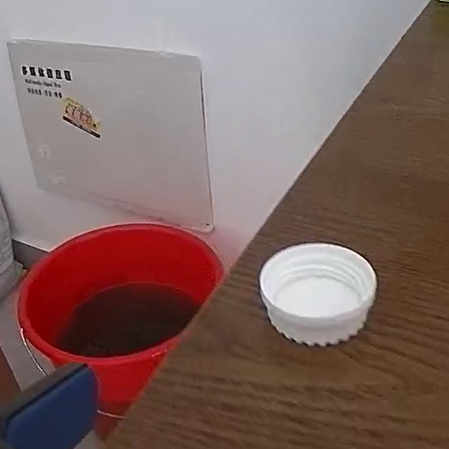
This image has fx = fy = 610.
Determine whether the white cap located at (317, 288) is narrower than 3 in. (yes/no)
yes
